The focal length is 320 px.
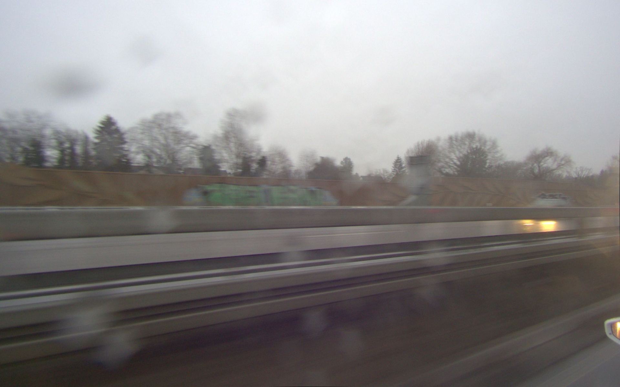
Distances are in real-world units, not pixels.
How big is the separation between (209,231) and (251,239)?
35cm

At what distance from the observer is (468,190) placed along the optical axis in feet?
134

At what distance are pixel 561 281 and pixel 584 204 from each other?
5.33 ft

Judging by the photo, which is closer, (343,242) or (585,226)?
(343,242)

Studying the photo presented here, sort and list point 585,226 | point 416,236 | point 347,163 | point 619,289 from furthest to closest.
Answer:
point 347,163, point 585,226, point 619,289, point 416,236

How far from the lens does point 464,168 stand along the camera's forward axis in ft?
214

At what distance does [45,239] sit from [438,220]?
12.3ft

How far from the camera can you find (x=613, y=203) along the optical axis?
6.85 meters

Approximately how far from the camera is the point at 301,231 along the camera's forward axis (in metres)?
2.96

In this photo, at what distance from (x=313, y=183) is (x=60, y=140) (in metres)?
55.4

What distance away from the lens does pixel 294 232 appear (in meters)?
2.98

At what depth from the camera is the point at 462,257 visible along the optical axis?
12.4 ft

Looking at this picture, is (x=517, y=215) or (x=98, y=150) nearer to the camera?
(x=517, y=215)

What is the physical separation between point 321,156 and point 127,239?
61087 millimetres

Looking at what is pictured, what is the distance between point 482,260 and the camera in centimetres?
405

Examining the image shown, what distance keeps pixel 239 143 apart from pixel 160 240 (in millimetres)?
60065

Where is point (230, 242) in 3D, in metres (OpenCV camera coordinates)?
(-0.66, 0.35, 2.53)

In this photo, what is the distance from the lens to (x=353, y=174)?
211ft

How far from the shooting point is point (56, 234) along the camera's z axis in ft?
6.54

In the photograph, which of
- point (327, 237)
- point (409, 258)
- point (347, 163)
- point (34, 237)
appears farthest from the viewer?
point (347, 163)

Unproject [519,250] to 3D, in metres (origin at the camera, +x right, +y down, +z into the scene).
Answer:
(2.86, 0.72, 4.40)

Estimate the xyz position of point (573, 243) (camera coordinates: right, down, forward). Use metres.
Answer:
(4.36, 0.77, 5.32)

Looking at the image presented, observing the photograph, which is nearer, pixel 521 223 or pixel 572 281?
pixel 521 223
